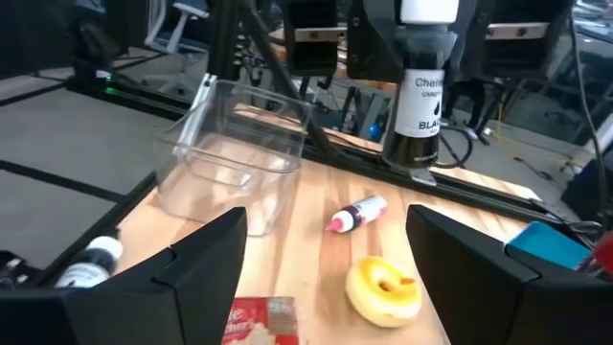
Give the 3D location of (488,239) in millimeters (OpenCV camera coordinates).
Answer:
(46, 17, 78)

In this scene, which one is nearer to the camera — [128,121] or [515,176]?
[128,121]

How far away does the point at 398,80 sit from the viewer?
18.0 cm

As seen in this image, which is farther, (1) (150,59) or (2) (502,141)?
(2) (502,141)

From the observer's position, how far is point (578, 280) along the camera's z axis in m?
0.058

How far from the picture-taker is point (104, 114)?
229.2cm

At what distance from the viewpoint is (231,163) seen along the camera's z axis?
0.322 metres

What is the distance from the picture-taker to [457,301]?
7.9 cm

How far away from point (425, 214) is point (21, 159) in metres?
2.195

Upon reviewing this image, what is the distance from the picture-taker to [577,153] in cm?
402.8

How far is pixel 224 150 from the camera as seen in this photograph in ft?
1.787

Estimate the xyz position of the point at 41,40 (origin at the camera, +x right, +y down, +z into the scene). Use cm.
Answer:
(-211.6, -103.3, 247.8)

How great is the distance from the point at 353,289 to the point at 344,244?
9.1 cm

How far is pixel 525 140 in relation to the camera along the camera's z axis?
4416 millimetres

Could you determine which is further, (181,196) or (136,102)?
(136,102)

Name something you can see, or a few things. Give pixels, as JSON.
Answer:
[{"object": "clear container", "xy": [235, 157]}]

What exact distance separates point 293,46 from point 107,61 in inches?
19.83

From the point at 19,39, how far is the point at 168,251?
325.1 cm
